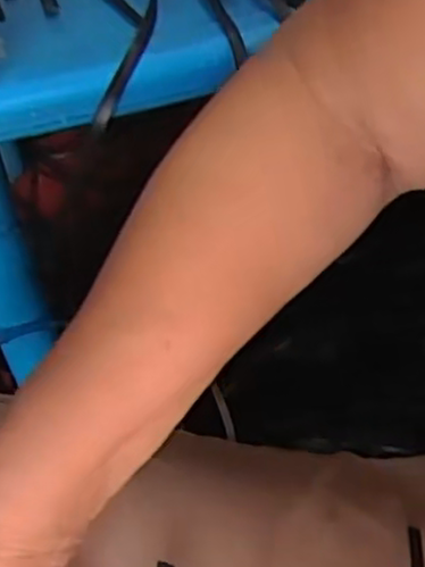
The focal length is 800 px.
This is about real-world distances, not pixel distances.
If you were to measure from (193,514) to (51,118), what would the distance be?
0.27 meters

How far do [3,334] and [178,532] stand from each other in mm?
451

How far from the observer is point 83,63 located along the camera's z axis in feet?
1.65

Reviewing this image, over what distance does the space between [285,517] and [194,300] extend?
0.417 feet

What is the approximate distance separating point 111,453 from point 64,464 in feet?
0.07

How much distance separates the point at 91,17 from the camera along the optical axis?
0.53m

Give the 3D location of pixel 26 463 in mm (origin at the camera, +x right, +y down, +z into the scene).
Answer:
(-60, 58, 253)

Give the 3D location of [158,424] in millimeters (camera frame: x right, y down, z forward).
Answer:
(-20, 53, 294)

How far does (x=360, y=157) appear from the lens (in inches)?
12.43

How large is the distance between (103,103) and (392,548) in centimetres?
31.9

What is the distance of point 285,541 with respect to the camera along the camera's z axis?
1.143 feet

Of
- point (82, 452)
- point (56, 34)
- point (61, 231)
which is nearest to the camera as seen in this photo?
point (82, 452)

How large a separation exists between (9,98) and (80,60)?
1.95 inches

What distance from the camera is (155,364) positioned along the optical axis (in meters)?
0.28

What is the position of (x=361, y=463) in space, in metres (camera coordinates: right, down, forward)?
(0.078, 0.095, 0.416)

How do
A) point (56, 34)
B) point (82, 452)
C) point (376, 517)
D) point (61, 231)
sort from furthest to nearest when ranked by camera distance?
1. point (61, 231)
2. point (56, 34)
3. point (376, 517)
4. point (82, 452)

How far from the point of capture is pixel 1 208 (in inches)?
25.32

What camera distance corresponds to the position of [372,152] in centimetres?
31.7

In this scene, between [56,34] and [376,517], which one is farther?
[56,34]

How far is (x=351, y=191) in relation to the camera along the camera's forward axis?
1.052 feet

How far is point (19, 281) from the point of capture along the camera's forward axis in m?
0.70

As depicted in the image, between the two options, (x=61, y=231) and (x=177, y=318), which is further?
(x=61, y=231)
